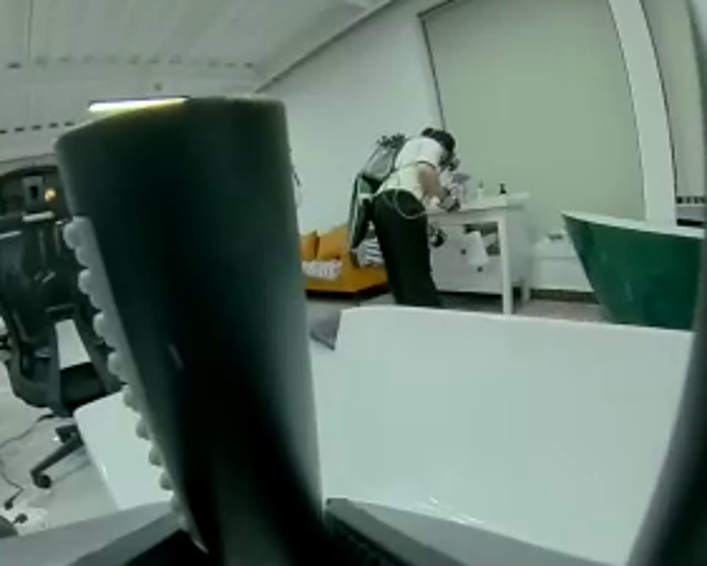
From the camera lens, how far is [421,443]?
78.0 centimetres

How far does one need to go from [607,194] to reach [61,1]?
4315mm

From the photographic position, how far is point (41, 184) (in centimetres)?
92.5

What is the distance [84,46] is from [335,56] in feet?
8.402

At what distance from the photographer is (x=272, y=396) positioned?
61mm

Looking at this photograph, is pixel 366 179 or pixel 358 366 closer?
pixel 358 366

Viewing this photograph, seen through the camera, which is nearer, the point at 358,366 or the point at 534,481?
the point at 534,481

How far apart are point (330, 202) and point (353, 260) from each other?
113.4cm

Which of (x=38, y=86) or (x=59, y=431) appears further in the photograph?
(x=38, y=86)

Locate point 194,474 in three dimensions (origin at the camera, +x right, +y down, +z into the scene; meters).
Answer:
(-0.028, 0.035, 0.059)

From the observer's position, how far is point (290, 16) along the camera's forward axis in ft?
11.322

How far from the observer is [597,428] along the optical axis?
0.608 meters

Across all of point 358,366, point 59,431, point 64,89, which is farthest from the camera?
point 64,89

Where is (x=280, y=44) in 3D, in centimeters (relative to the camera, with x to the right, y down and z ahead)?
(-73.9, -277.8, 400.0)

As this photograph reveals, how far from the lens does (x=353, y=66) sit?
375.8 cm

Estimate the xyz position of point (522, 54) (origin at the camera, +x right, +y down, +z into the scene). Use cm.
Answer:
(136.7, -178.1, 276.1)

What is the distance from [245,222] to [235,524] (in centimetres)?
5.8

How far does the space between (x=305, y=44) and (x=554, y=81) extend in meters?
2.582

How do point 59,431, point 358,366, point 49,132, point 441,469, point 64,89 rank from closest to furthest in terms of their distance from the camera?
point 441,469 → point 358,366 → point 59,431 → point 64,89 → point 49,132

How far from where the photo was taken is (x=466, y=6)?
291.5cm

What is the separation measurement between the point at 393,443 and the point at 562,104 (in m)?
2.934

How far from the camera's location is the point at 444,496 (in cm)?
72.6

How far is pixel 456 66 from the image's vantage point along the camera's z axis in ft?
10.320
